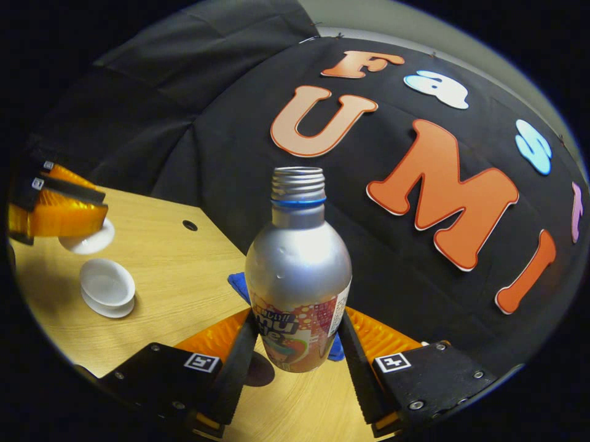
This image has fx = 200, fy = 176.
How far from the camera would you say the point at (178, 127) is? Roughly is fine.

About 0.52 metres from the camera.

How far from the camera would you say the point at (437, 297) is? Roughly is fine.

About 0.29 metres from the camera.

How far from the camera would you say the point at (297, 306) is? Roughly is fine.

About 0.08 metres from the camera.

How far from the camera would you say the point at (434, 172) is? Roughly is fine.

About 0.31 metres from the camera.

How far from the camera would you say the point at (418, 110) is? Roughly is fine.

About 0.34 metres from the camera.

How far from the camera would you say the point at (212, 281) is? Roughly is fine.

About 0.34 metres from the camera.

